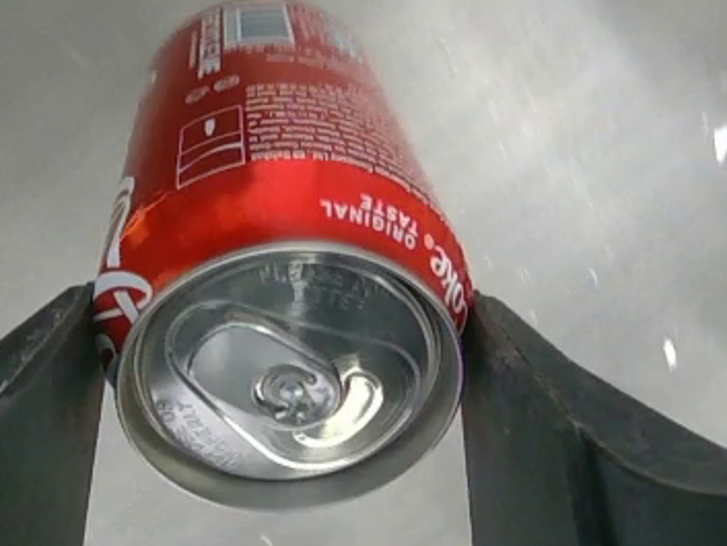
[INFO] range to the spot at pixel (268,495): 13.9 cm.
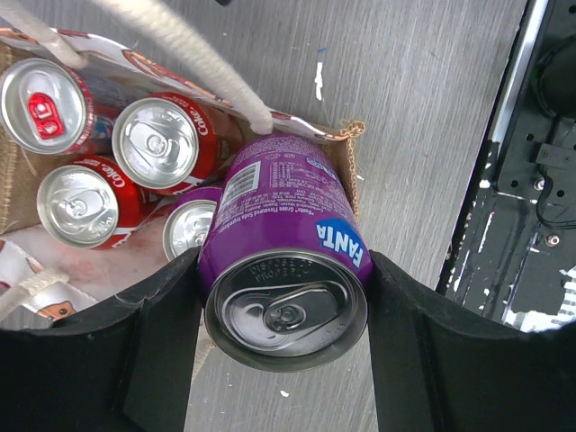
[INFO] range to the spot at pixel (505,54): 29.4 cm.
